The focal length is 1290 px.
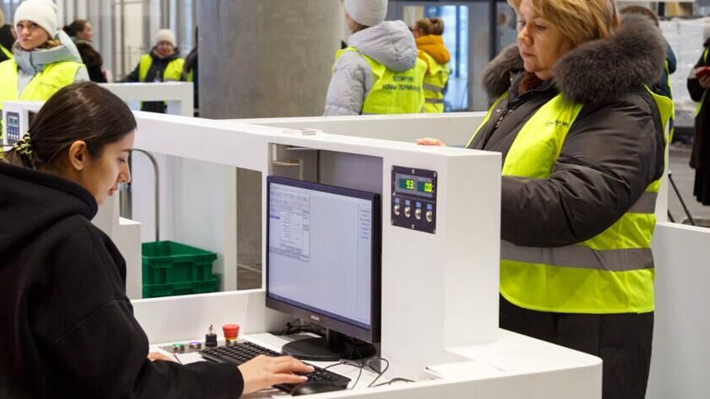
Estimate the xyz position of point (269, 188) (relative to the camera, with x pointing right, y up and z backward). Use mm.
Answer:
(-189, 24, -2848)

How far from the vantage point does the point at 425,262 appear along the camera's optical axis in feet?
7.54

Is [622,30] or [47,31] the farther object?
[47,31]

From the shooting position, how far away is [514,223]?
2.54m

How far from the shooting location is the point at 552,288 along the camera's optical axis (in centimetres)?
267

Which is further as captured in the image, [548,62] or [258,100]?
[258,100]

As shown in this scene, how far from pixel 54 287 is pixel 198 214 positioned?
3306 millimetres

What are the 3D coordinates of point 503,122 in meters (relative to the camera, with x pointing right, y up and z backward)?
(0.32, 0.17, -2.82)

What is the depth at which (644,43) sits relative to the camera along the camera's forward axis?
2664 mm

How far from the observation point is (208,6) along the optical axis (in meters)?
7.03

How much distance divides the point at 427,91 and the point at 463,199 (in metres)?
6.48

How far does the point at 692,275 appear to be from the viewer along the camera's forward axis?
375 centimetres

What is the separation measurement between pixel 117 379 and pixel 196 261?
3045 millimetres

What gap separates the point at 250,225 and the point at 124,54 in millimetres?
7007

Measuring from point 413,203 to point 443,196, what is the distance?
12cm

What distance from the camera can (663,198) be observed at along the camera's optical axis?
4233 mm

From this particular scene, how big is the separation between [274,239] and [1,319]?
0.83 m

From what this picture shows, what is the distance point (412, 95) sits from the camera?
562 cm

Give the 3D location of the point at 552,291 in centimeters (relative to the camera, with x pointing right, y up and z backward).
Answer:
(41, -19, -267)

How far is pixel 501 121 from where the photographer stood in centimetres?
284

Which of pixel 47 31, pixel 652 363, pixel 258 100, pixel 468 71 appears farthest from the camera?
pixel 468 71

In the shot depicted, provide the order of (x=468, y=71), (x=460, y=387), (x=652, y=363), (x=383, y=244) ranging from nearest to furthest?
1. (x=460, y=387)
2. (x=383, y=244)
3. (x=652, y=363)
4. (x=468, y=71)
